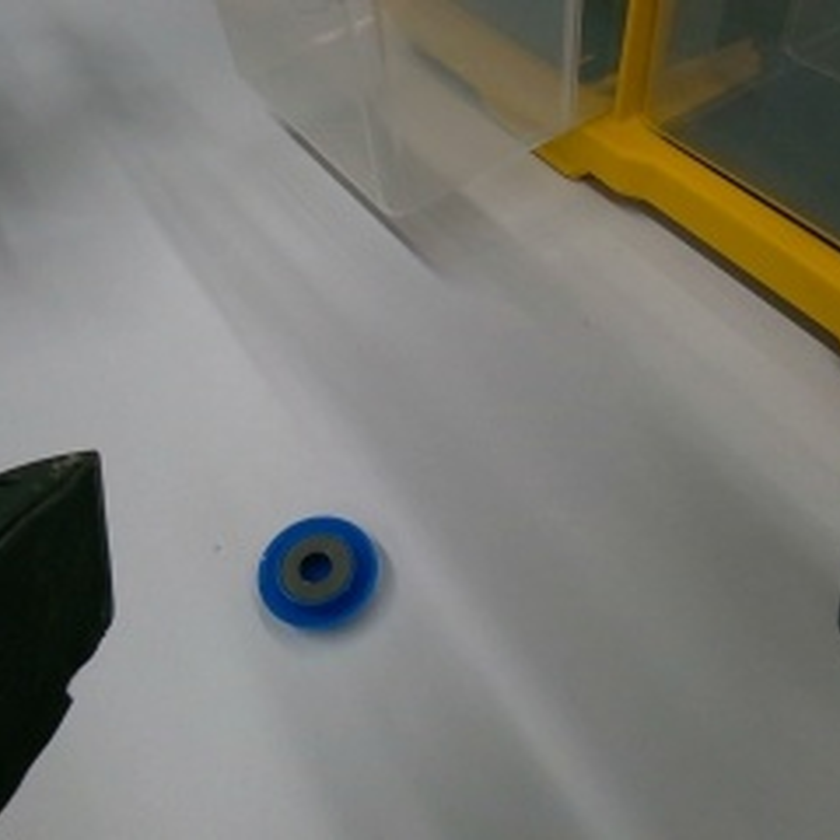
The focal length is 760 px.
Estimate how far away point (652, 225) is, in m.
0.253
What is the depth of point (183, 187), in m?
0.295
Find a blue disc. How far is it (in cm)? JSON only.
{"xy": [320, 565], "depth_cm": 19.0}
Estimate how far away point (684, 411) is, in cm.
20.9
